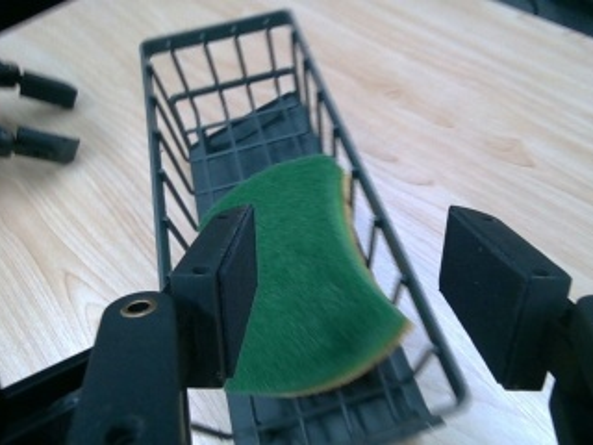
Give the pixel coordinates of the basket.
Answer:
[221, 56]

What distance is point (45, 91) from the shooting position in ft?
1.148

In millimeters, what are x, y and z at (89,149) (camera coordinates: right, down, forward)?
(-172, -61, 344)

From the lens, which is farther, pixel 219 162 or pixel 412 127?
pixel 412 127

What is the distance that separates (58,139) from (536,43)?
0.421 m

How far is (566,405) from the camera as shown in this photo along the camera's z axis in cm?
6.4

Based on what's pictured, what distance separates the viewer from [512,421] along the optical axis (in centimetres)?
20.5

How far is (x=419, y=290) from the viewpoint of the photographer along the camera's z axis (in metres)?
0.143

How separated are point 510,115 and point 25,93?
0.404 m

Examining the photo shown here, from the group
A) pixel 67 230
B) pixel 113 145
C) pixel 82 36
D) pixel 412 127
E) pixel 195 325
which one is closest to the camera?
pixel 195 325

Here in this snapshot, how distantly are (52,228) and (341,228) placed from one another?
24.0 cm

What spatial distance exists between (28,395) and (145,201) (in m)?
0.259

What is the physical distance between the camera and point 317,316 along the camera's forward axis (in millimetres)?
154

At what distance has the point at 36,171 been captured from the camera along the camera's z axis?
0.336m

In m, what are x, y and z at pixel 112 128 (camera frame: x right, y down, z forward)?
(-0.159, -0.081, 0.355)

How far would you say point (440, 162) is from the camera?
30.0 centimetres

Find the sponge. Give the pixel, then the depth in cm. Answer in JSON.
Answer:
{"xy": [314, 279], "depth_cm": 16.1}

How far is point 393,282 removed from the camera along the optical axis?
25.3cm
